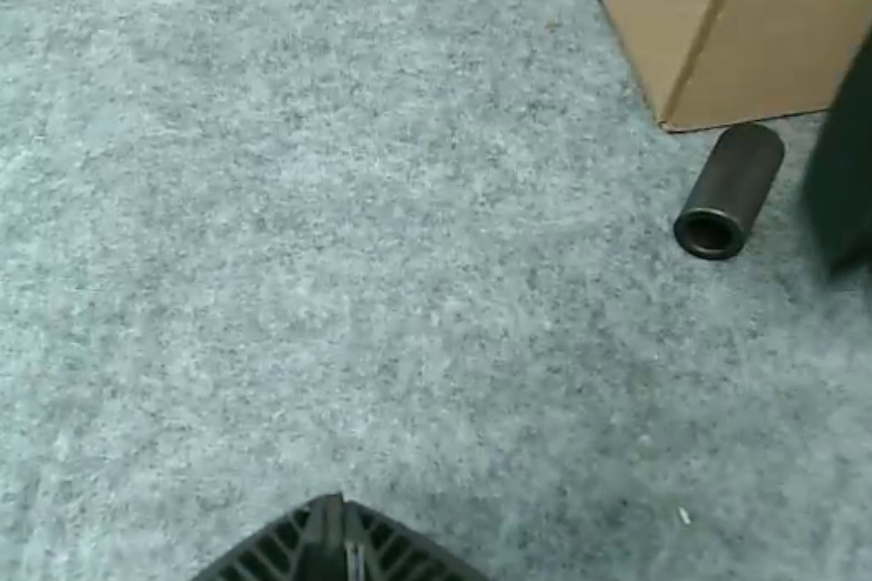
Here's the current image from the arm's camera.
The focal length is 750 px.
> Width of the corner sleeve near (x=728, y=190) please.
1.7 cm
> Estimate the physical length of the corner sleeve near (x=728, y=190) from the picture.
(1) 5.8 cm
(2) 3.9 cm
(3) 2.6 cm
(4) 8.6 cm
2
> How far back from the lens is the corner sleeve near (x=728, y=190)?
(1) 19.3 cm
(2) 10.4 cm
1
